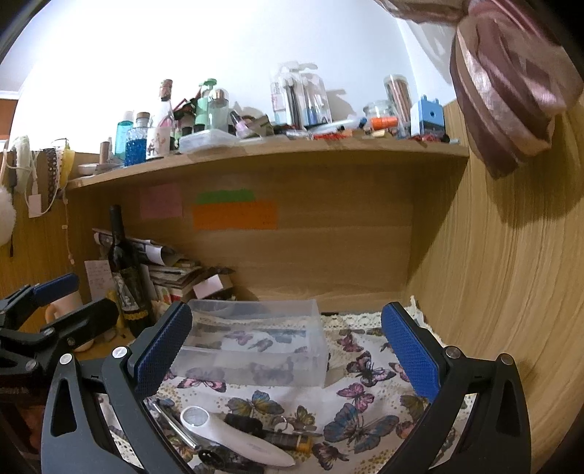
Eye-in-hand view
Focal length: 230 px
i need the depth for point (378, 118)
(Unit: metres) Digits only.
0.275
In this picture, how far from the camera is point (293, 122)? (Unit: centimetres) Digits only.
41.3
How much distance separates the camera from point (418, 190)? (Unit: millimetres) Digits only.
417
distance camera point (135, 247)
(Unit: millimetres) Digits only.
408
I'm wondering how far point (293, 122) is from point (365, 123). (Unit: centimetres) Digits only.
21.3
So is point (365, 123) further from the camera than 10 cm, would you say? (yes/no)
Yes
